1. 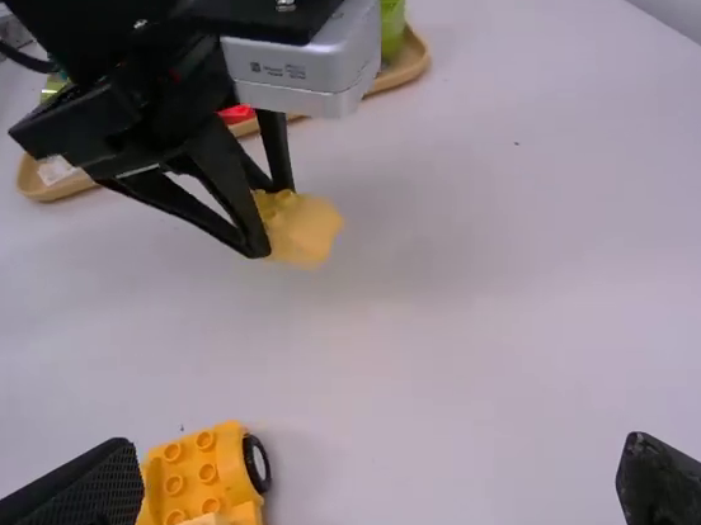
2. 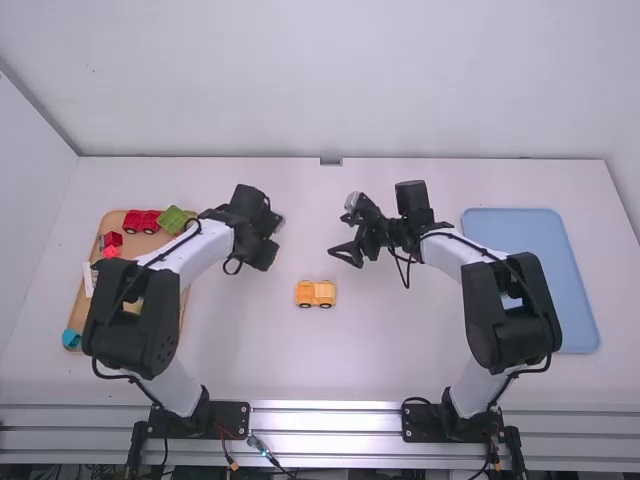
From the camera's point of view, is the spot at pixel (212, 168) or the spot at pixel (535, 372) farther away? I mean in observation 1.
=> The spot at pixel (535, 372), by depth.
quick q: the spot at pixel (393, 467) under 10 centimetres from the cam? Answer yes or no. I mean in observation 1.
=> no
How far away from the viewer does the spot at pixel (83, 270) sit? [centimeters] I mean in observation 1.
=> Estimated at 36.8 centimetres.
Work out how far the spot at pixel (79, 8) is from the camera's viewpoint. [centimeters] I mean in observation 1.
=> Roughly 16.6 centimetres.
